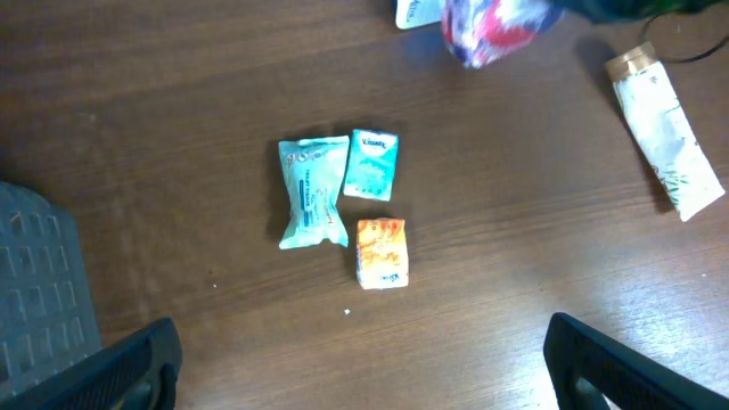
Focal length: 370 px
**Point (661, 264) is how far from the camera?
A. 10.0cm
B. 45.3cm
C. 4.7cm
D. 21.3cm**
B. 45.3cm

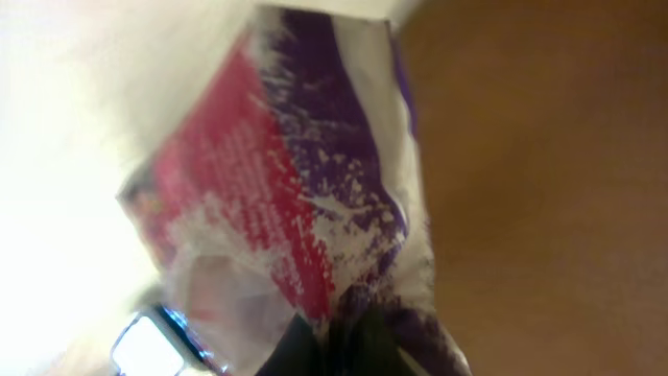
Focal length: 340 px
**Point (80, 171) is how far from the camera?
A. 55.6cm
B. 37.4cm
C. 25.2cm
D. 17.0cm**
C. 25.2cm

